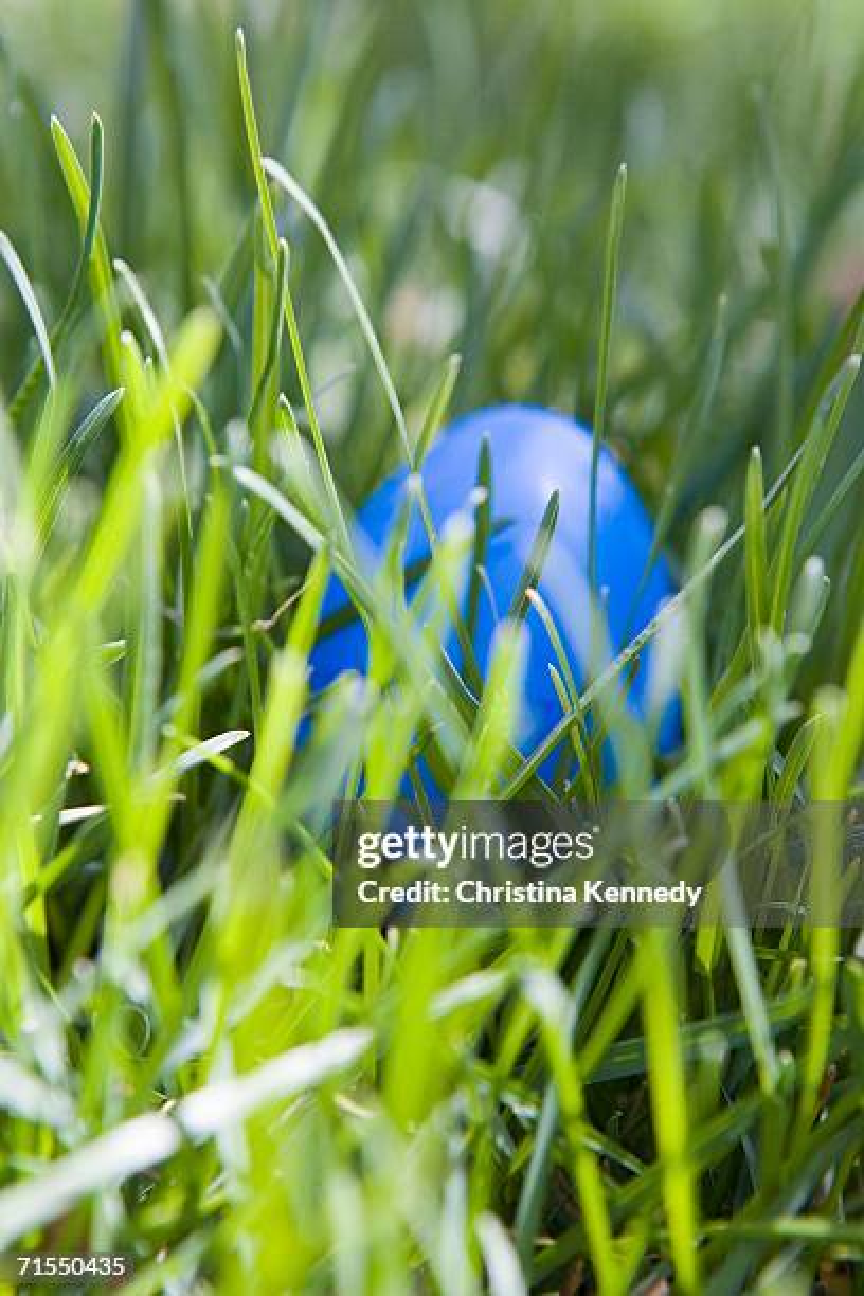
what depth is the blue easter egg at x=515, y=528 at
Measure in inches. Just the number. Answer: 11.4
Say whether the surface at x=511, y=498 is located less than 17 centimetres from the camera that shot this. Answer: No.
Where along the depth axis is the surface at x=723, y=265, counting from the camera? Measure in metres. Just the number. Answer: 0.390
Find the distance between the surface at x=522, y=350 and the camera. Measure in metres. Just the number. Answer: 0.385
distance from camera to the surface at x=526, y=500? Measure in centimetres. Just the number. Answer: 29.4
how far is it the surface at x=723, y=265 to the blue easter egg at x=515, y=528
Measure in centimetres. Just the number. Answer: 11.6
